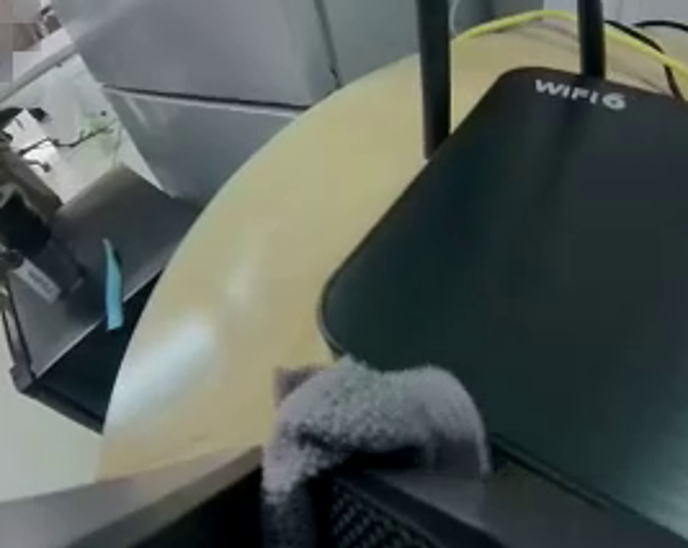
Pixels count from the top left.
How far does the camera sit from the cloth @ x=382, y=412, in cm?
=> 9.8 cm, roughly.
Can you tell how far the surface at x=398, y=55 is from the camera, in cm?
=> Looks like 40.3 cm.
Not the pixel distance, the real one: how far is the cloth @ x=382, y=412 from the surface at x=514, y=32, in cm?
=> Roughly 33.2 cm in a straight line.
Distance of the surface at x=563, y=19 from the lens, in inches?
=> Looks like 10.0 in.
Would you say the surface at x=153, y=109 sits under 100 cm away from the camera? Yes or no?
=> Yes.
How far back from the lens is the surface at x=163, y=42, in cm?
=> Approximately 37.0 cm.
